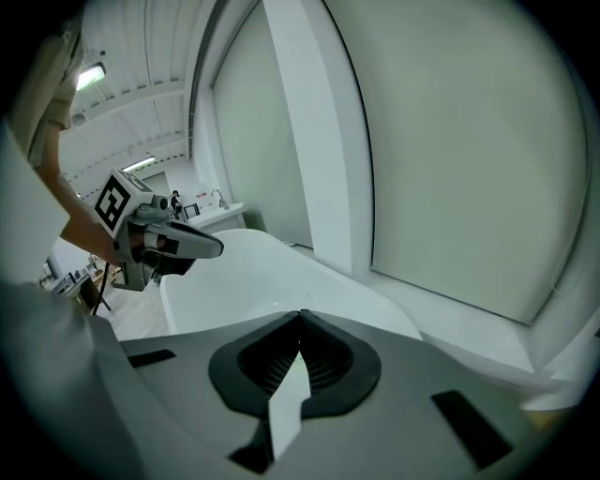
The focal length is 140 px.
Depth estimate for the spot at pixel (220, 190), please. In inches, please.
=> 63.2 in, roughly.
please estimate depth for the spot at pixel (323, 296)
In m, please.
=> About 0.602 m from the camera.
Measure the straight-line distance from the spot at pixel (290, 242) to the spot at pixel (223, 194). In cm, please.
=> Roughly 120.0 cm.
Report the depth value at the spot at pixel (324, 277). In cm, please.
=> The spot at pixel (324, 277) sits about 57.4 cm away.
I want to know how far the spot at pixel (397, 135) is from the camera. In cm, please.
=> The camera is 34.5 cm from the spot at pixel (397, 135).
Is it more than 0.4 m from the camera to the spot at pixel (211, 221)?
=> yes
